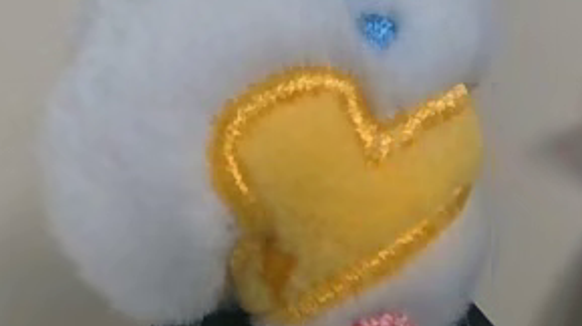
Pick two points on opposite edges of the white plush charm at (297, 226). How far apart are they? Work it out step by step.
Actual span ≈ 4.0 cm
Edge pixels: (46, 176), (482, 264)
Span in pixels = √((482 - 46)² + (264 - 176)²) = 445 px
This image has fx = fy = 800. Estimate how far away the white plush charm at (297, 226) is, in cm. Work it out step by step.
Depth = focal length · actual span / span in pixels = 800 · 4.0 / 445 = 7.2 cm
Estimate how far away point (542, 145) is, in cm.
15.9
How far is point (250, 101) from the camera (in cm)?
6.7
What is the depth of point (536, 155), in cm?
15.8
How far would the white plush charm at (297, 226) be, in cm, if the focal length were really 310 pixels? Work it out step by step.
Depth = focal length · actual span / span in pixels = 310 · 4.0 / 445 = 2.8 cm
